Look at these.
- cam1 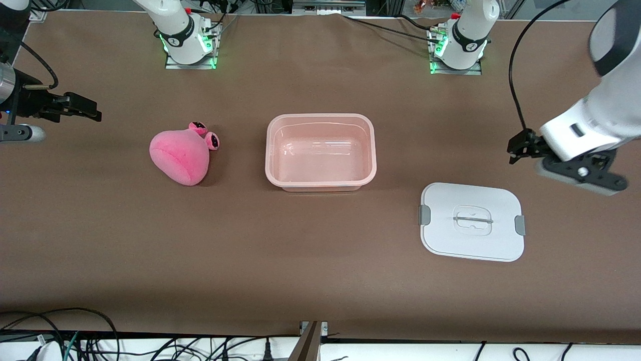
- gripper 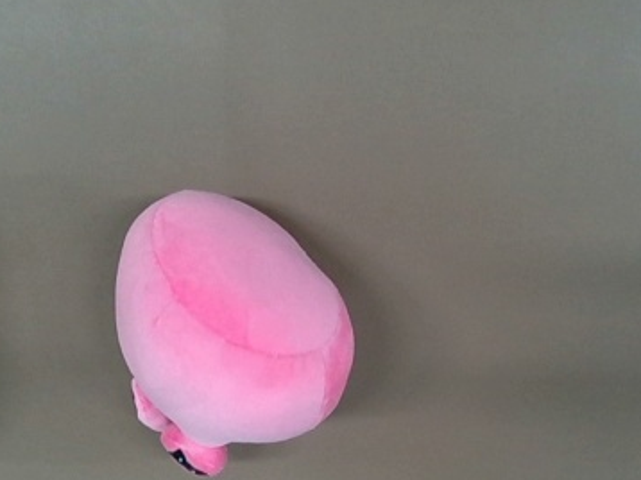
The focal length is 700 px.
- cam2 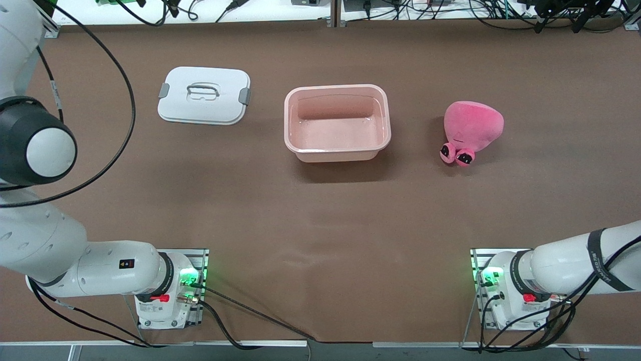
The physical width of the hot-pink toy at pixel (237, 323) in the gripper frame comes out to 5.6 inches.
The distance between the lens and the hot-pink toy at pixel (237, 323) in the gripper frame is 16.7 inches.
